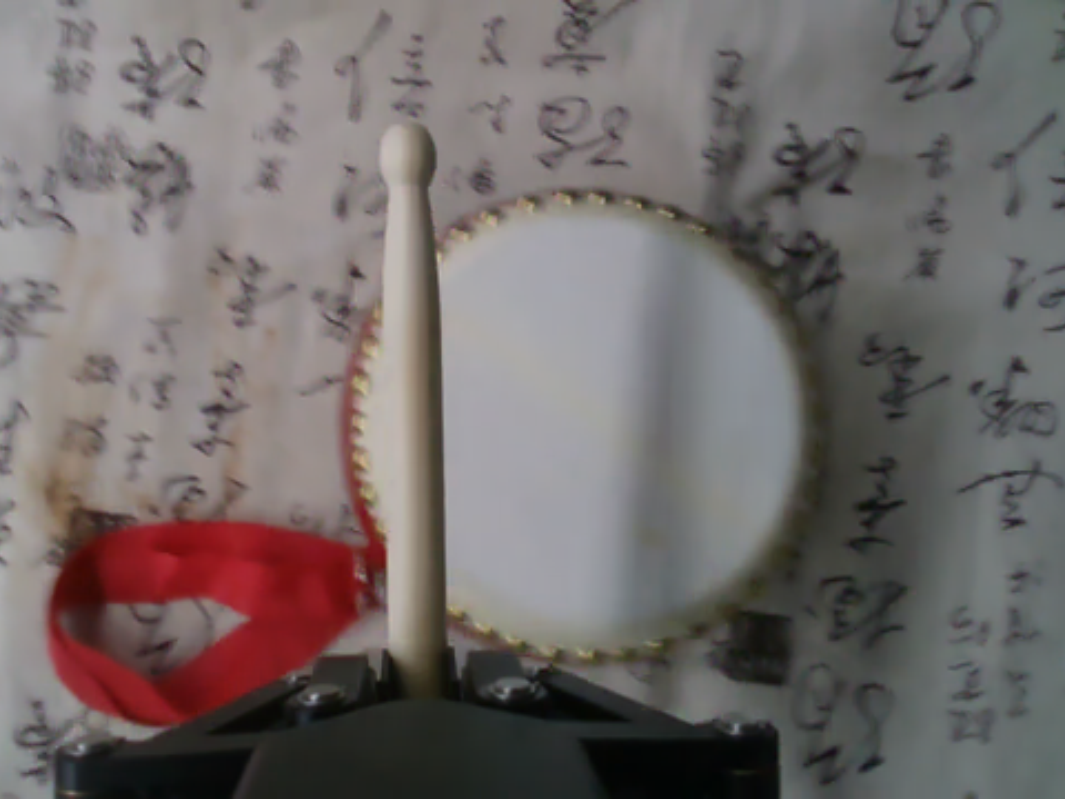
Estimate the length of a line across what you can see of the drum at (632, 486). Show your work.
True span ≈ 15.8 cm
Edges: (625, 199), (637, 656)
Apparent span = √((637 − 625)² + (656 − 199)²) = 457 px
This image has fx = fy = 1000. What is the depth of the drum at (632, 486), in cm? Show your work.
Distance from the camera = focal length × true span / apparent span = 1000 × 15.8 / 457 = 34.6 cm
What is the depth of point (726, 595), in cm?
34.1
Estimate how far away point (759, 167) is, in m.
0.452
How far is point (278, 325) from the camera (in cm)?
46.5
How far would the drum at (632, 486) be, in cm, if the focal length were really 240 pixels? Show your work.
Distance from the camera = focal length × true span / apparent span = 240 × 15.8 / 457 = 8.3 cm
